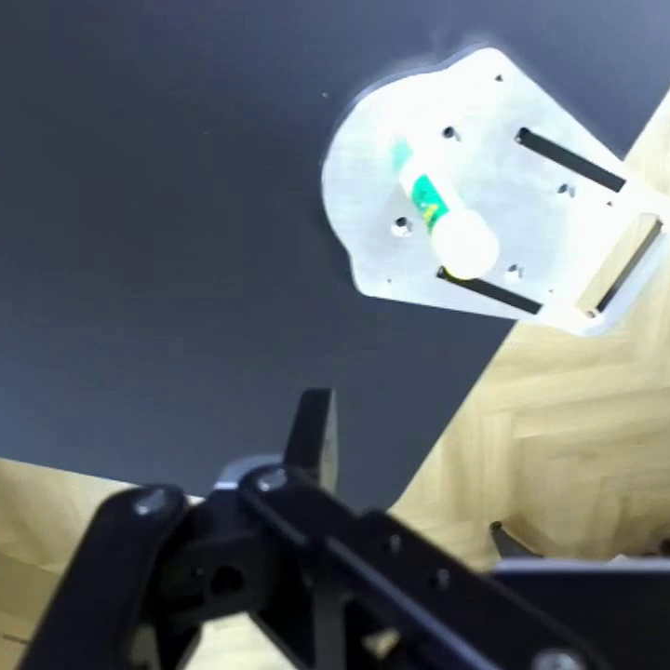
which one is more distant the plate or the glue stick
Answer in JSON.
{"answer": "plate"}
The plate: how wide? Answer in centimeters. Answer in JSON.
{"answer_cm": 17.6}
